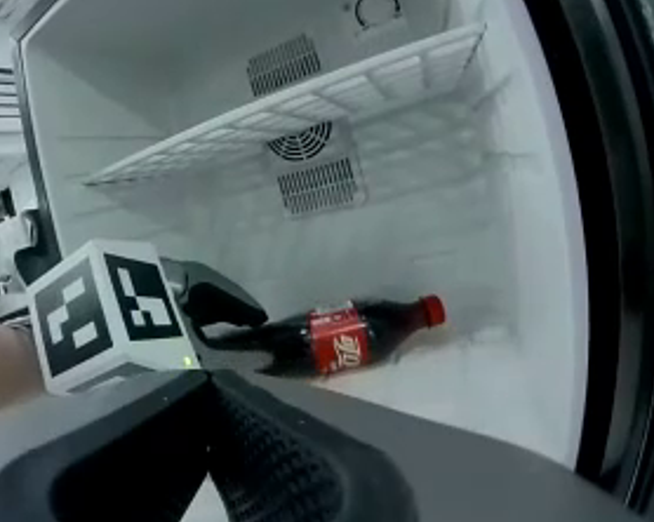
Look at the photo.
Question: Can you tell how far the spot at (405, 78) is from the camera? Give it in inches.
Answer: approximately 9.9 in

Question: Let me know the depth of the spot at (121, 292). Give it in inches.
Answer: approximately 6.6 in

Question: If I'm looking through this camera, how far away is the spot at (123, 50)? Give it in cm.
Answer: approximately 30.1 cm

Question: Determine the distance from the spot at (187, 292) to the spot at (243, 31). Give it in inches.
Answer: approximately 11.9 in

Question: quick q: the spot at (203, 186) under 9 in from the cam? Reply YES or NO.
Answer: NO

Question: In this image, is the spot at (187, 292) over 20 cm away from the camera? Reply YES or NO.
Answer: YES

